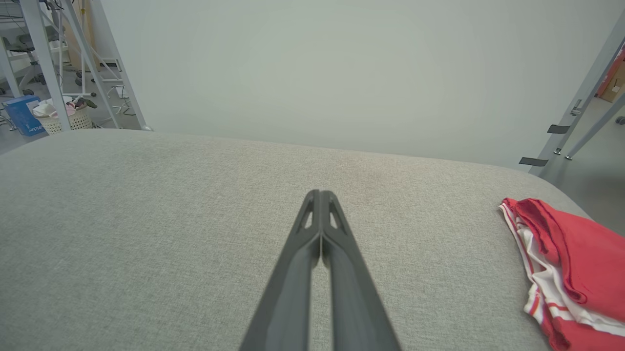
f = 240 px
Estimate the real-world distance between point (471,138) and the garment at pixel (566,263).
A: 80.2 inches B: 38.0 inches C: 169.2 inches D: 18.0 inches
D: 18.0 inches
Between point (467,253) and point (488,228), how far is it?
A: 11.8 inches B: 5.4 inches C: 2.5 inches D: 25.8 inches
C: 2.5 inches
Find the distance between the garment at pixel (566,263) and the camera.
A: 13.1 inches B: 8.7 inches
B: 8.7 inches
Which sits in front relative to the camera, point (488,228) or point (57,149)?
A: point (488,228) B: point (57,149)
A: point (488,228)
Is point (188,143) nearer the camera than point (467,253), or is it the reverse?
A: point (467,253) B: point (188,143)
A: point (467,253)
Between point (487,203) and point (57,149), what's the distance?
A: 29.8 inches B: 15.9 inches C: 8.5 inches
A: 29.8 inches
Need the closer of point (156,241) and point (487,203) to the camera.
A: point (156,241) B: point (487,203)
A: point (156,241)
